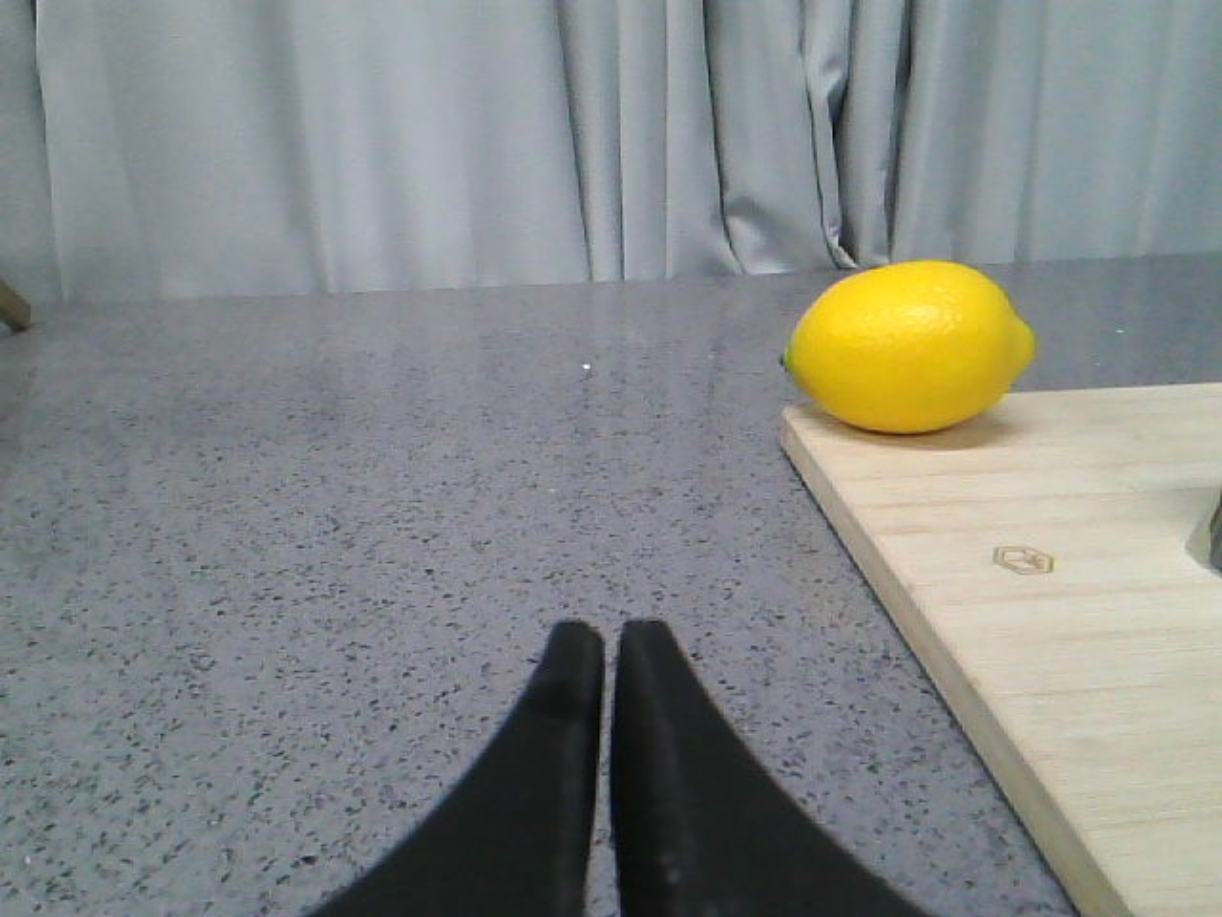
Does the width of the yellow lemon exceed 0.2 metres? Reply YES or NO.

NO

